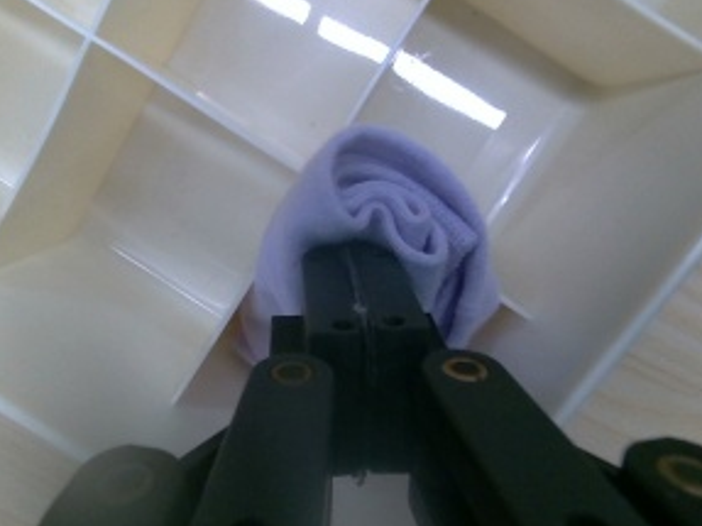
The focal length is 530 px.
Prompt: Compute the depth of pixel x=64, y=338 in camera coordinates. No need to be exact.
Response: roughly 12 cm

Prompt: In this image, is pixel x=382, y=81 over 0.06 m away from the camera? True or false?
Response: true

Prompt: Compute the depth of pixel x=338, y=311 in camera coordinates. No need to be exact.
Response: roughly 8 cm

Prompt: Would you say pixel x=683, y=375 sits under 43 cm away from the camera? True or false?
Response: true

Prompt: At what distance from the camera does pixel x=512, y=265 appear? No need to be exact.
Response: roughly 15 cm

